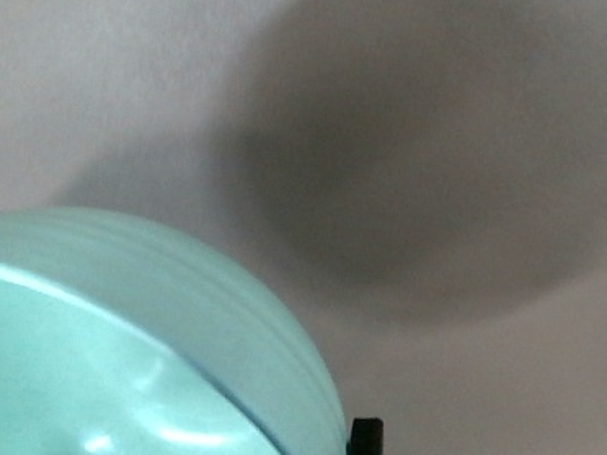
What's the z-distance of pixel (292, 405) from the camera? Use cm.
=> Approximately 11.8 centimeters
Could you estimate how far pixel (41, 82) is from the camera? Use cm.
=> Approximately 24.3 centimeters
Out of pixel (527, 48) and pixel (434, 446), which is closer in?
=> Pixel (527, 48)
What's the depth to pixel (232, 123)? Use cm.
=> Approximately 23.0 centimeters
So is pixel (545, 384) further from the camera than 48 centimeters, would you say?
=> No
i need the depth for pixel (258, 44)
Use cm.
=> Approximately 21.1 centimeters
